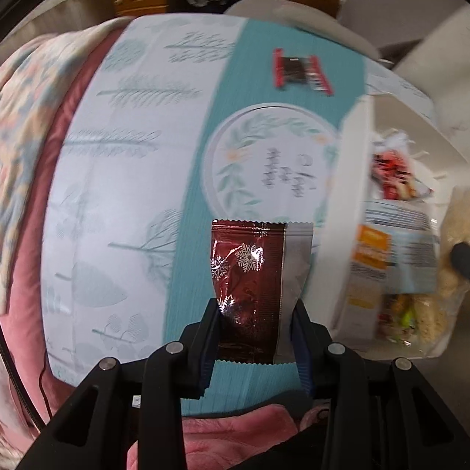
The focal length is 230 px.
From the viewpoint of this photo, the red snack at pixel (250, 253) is 0.101 metres away.
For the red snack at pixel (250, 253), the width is 0.039 metres.
